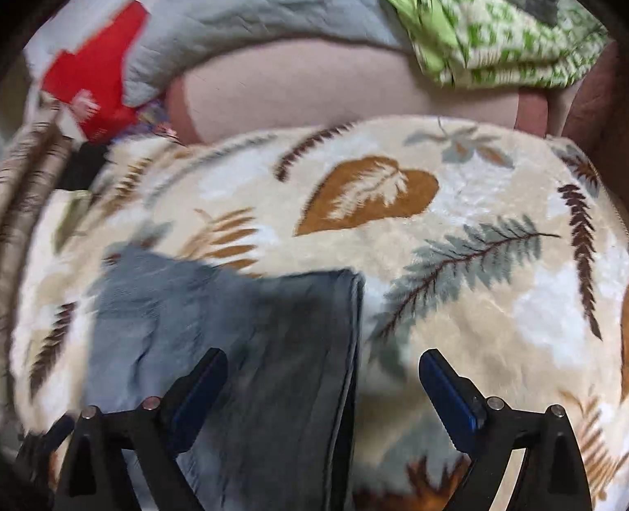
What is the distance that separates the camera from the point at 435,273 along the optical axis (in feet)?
0.591

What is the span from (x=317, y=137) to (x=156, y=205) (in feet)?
0.842

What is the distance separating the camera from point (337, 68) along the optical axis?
1.060ft

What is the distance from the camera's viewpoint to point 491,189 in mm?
223

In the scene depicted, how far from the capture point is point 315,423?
107 millimetres

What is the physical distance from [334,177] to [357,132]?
120 mm

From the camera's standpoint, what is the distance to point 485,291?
0.518ft

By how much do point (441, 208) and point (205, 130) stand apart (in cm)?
45.9

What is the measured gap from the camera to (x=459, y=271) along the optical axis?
0.174 meters

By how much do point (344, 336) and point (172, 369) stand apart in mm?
107

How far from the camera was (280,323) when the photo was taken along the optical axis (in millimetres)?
140

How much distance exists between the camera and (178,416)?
0.060 m

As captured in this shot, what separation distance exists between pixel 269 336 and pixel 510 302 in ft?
0.570

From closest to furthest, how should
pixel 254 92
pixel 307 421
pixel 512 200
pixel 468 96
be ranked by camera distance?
pixel 307 421 → pixel 512 200 → pixel 468 96 → pixel 254 92

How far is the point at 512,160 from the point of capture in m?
0.249

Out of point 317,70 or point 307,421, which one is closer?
point 307,421

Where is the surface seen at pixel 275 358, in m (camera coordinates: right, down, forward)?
(-0.022, 0.057, 0.130)

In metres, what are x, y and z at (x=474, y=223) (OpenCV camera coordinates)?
(0.148, -0.033, 0.200)

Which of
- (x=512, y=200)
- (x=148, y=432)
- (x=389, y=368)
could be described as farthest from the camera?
(x=512, y=200)

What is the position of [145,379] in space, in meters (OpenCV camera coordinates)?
(-0.112, 0.077, 0.122)

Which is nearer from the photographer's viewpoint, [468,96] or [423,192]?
[423,192]

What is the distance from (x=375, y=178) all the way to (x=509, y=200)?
0.153m

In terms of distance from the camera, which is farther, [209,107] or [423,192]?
[209,107]
